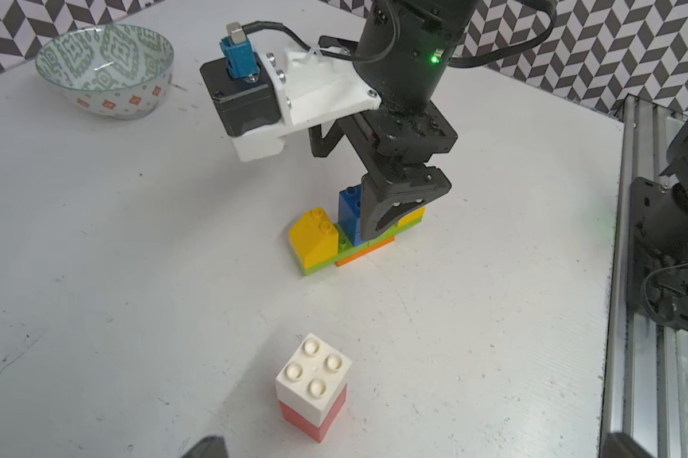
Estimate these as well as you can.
In this image, the blue brick located at <348, 217> sits on the gripper's left.
The scene depth at the blue brick located at <348, 217> is 321 mm.
